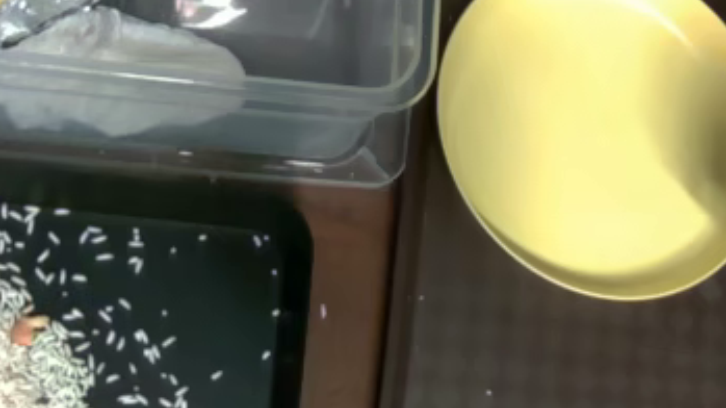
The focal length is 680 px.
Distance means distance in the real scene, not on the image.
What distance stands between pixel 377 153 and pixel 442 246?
0.185ft

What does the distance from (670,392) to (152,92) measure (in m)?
0.286

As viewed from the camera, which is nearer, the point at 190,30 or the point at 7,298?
the point at 7,298

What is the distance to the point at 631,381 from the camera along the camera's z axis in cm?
33.6

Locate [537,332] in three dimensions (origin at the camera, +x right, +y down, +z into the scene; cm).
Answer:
(8.7, 6.4, 33.4)

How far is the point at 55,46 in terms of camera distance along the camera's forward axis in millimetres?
280

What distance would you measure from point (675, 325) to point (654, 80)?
136 mm

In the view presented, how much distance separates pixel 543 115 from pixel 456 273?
99mm

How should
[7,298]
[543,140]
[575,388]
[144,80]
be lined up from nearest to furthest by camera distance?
1. [144,80]
2. [7,298]
3. [575,388]
4. [543,140]

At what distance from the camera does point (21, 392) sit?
0.934ft

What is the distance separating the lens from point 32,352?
29.0 cm

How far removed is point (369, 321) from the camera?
0.321 m

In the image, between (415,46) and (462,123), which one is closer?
(415,46)

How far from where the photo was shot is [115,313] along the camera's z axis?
0.301 metres

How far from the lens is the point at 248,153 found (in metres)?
0.324

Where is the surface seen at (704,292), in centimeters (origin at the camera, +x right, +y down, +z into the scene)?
(18.2, 4.7, 35.6)

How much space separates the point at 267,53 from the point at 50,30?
4.02 inches

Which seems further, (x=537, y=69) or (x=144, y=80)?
(x=537, y=69)

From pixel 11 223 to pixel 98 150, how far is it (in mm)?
50

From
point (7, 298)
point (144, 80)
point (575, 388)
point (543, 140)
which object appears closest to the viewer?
point (144, 80)

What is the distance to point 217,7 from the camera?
0.346 metres

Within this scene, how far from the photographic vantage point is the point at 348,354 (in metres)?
0.315

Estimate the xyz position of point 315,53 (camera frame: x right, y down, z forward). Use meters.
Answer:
(-0.024, -0.076, 0.349)
